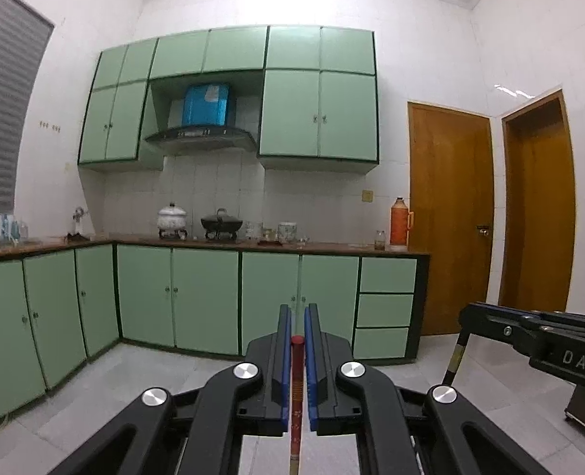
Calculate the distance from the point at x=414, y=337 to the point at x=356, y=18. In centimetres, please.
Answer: 277.6 cm
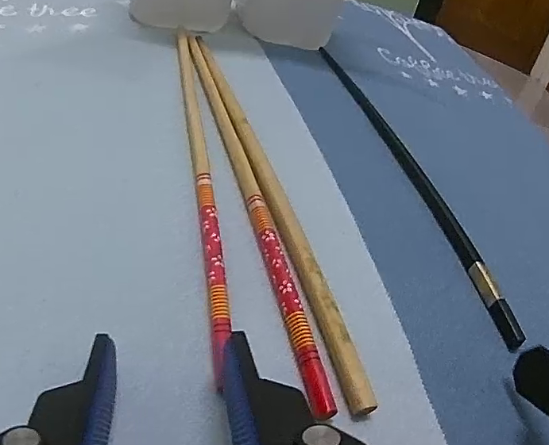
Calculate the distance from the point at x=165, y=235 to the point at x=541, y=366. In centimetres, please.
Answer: 14.2 cm
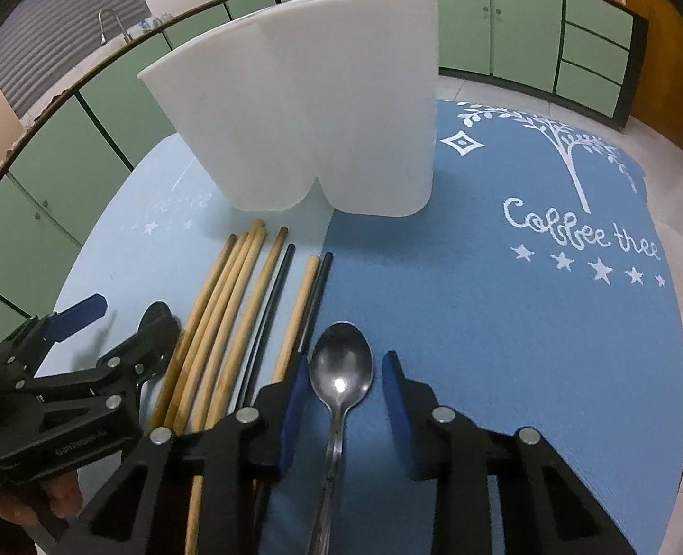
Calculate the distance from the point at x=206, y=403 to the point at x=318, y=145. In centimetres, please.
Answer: 14.7 cm
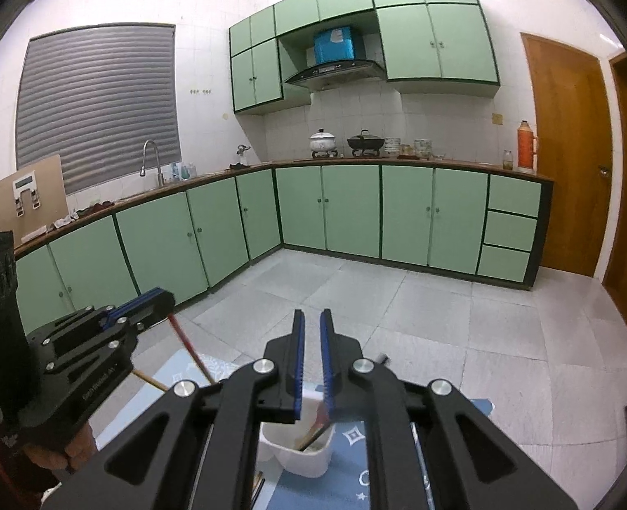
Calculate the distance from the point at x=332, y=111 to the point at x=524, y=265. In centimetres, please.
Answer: 205.4 cm
